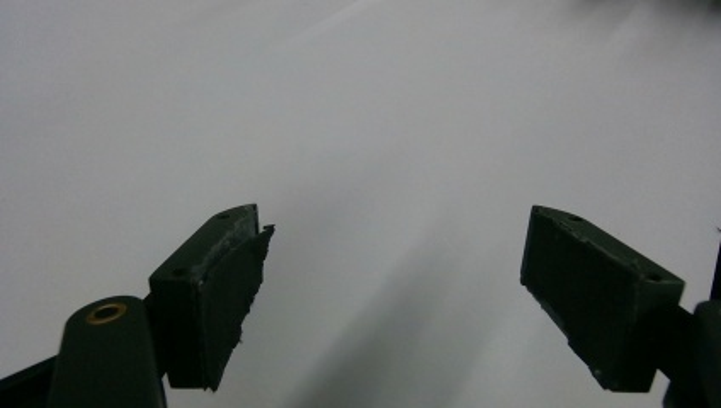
Prompt: distance from camera to the spot at column 502, row 311?
Response: About 16cm from the camera.

Prompt: distance from camera to the spot at column 596, row 320?
Response: Its depth is about 7cm.

Prompt: Tell me how far into the scene the spot at column 359, row 167 sits, measured from the camera.
Response: That's 20cm.

Prompt: Depth to the spot at column 441, row 92, please.
Response: Roughly 24cm.

